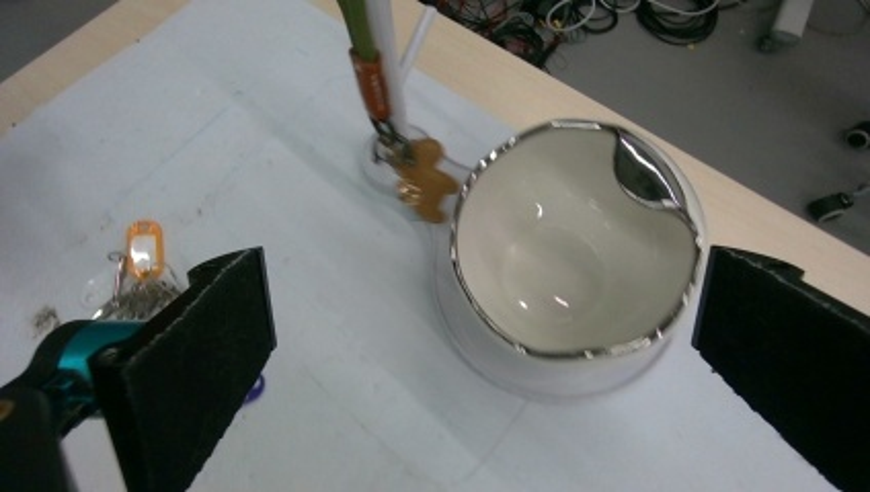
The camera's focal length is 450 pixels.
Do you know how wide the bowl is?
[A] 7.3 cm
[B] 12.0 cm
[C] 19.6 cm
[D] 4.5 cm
B
